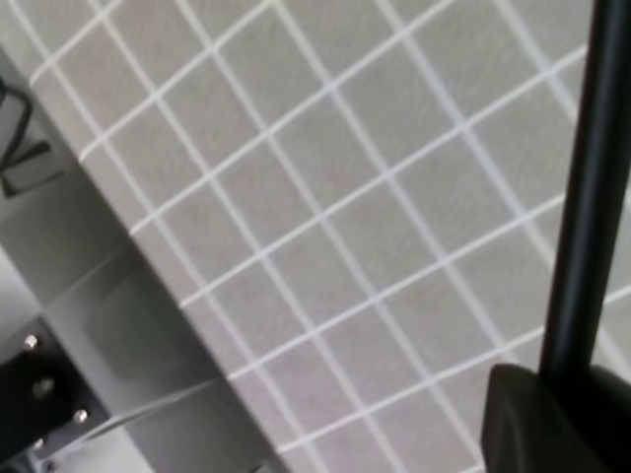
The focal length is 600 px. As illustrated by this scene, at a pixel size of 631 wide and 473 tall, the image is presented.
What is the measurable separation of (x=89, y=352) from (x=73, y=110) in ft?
0.44

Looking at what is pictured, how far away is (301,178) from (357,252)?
4.5 centimetres

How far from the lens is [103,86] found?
1.041 ft

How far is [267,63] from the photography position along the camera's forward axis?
0.28 metres

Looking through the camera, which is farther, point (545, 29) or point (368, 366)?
point (368, 366)

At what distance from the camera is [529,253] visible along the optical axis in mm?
265

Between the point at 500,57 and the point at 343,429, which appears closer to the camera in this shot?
the point at 500,57

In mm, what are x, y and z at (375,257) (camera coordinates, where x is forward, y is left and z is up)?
(290, -34, -2)

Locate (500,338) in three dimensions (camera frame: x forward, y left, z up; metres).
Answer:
(0.280, -0.091, -0.039)

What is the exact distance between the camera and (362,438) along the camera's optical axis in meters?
0.32

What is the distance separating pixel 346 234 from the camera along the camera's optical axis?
292mm

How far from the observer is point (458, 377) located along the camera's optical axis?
29.2 cm

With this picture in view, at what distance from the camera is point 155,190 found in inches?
12.72

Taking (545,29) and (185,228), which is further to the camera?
(185,228)

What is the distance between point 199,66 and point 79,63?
0.235ft

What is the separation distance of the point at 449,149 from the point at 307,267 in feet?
0.30

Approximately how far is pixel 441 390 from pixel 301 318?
7.9cm

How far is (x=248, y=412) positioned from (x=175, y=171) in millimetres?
139

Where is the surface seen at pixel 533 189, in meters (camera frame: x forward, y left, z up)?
(0.258, -0.098, 0.027)

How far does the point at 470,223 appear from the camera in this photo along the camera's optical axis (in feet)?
0.89

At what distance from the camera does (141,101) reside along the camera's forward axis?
31.2cm
